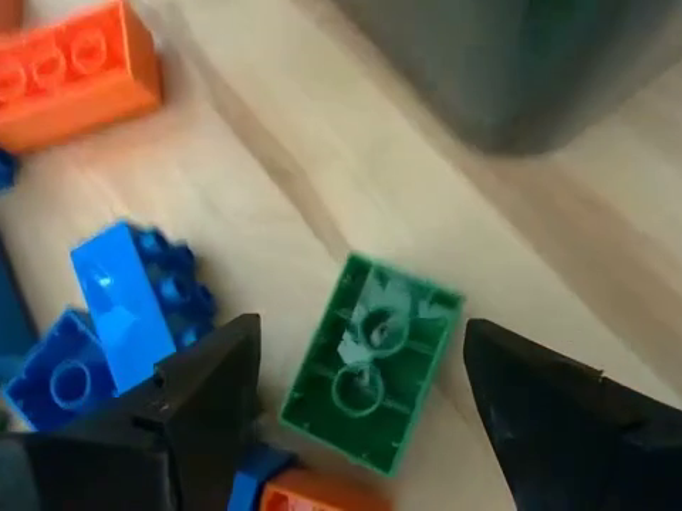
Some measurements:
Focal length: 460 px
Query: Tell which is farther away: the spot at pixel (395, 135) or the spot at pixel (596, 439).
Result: spot at pixel (395, 135)
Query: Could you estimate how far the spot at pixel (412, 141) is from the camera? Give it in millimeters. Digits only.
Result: 153
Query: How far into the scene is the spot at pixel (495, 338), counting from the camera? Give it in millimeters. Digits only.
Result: 91
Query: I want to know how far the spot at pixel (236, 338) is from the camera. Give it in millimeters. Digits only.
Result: 89
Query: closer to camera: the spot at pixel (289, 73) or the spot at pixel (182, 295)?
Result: spot at pixel (182, 295)
